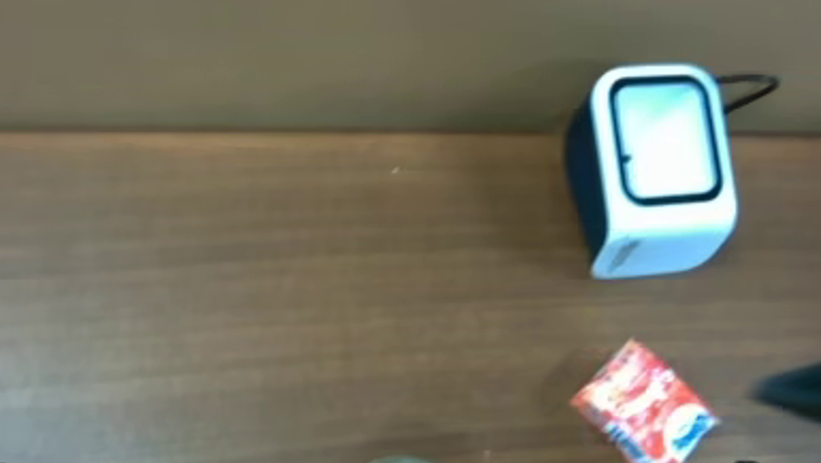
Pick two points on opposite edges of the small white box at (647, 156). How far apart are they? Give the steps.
Real size ≈ 13.7 cm
Endpoints: (633, 67), (665, 272)
Apparent size = √((665 − 633)² + (272 − 67)²) = 207 px
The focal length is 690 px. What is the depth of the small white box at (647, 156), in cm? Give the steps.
Depth = focal length × real size / apparent size = 690 × 13.7 / 207 = 45.7 cm
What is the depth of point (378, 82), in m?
0.48
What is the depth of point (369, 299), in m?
0.45
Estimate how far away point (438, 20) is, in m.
0.43
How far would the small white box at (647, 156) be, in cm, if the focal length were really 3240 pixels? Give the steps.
Depth = focal length × real size / apparent size = 3240 × 13.7 / 207 = 214.4 cm
